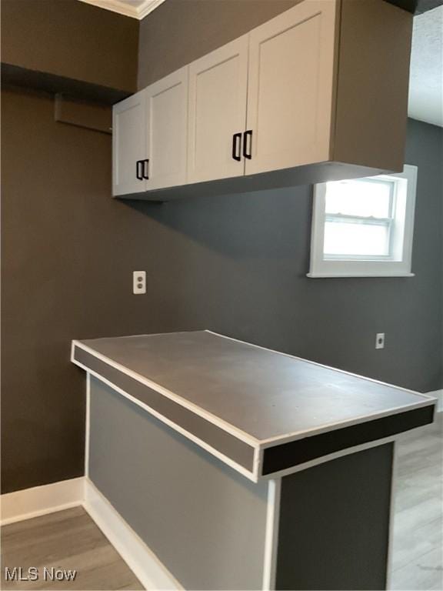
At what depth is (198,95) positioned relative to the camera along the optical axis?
199cm

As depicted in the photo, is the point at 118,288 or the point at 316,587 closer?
the point at 316,587

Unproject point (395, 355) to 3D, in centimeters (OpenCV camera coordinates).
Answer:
(141, 49, 411)

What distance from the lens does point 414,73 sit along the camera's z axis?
307cm

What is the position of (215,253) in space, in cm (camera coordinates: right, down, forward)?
(-3, -25, 296)

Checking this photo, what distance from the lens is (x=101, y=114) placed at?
101 inches

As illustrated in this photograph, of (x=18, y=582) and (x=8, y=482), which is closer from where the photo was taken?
(x=18, y=582)

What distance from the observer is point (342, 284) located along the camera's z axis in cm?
363

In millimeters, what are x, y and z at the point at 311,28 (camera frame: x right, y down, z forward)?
(272, -803, 1526)

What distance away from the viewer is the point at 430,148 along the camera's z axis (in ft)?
13.6

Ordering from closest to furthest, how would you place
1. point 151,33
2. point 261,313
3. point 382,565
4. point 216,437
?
point 216,437, point 382,565, point 151,33, point 261,313

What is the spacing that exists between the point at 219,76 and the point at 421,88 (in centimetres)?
200

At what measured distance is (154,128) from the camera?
2256 mm

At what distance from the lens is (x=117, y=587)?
80.8 inches

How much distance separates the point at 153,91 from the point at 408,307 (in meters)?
2.86

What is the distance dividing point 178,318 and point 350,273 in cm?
146

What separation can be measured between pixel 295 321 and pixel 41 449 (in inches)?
68.0

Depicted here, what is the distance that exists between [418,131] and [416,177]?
352mm

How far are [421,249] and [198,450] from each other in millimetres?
3191

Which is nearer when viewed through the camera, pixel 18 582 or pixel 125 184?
pixel 18 582

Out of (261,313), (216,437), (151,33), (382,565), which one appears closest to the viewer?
(216,437)

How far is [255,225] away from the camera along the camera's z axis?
10.2 feet

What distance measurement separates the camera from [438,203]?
14.2ft
